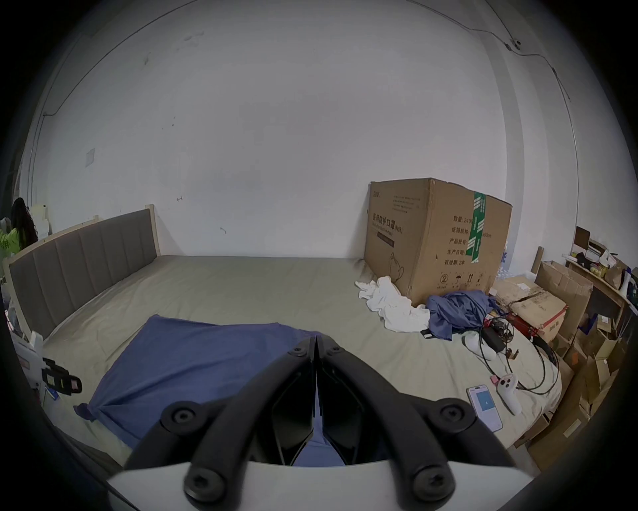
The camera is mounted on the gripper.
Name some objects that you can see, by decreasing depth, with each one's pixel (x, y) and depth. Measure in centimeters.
white cloth: [397, 311]; 59.0 cm
large brown cardboard box: [431, 236]; 56.4 cm
dark blue crumpled cloth: [463, 310]; 53.2 cm

